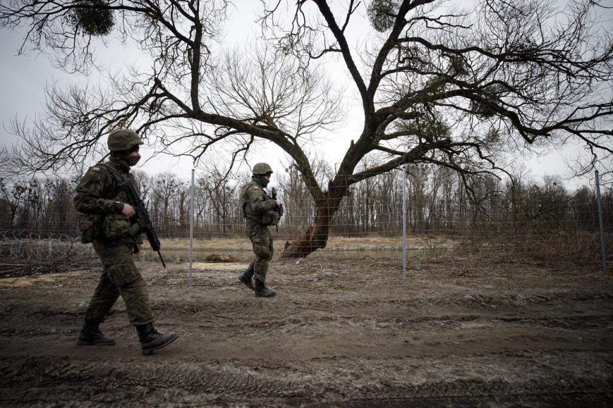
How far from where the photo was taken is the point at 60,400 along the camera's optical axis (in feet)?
6.81

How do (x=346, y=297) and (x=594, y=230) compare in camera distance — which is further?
(x=594, y=230)

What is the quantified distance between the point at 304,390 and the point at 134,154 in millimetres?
2699

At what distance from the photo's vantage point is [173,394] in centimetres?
215

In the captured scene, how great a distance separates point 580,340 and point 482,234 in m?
4.85

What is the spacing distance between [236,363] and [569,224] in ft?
26.7

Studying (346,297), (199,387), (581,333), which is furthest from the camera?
(346,297)

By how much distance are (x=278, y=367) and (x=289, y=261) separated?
6375 mm

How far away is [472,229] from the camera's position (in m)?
7.49

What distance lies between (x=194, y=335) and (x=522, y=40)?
9113 millimetres

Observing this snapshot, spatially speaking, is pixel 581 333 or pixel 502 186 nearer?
pixel 581 333

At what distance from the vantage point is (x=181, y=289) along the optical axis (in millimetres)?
5227

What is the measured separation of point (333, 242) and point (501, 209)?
4258mm

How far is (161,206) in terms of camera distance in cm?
820

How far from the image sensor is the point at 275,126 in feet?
33.2

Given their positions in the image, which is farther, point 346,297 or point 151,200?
point 151,200

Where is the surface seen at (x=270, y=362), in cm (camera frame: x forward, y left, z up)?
(257, 31, -136)

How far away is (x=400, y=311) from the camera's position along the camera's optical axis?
3.98 meters

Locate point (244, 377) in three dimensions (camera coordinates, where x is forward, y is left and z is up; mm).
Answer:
(2346, 483, -1357)

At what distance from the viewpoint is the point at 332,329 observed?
3.34m

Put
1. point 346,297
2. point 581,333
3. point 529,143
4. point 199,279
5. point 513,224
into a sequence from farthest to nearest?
point 529,143 → point 513,224 → point 199,279 → point 346,297 → point 581,333

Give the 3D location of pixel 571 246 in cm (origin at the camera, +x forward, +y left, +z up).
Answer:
(731, -646, -103)

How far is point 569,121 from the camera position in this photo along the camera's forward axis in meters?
7.81
